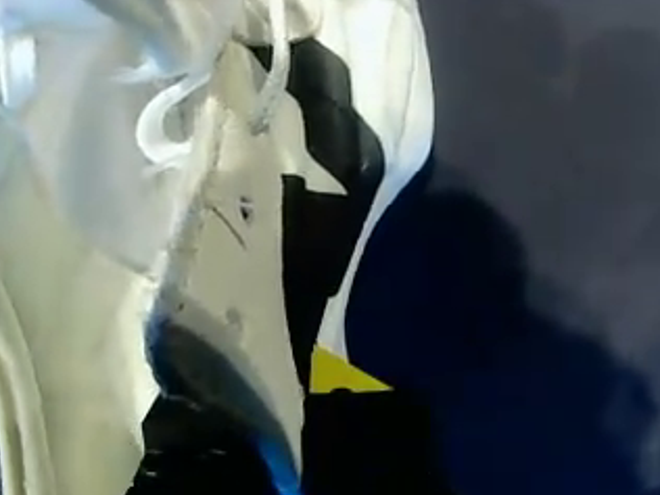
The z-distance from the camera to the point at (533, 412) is 19.3cm.
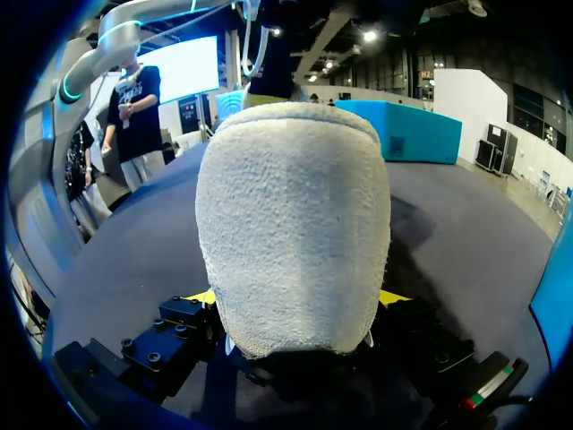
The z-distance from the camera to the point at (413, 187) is 27.9cm.
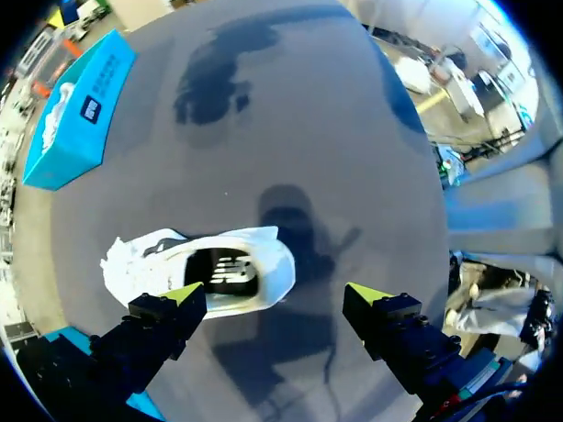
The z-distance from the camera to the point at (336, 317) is 23.6cm.
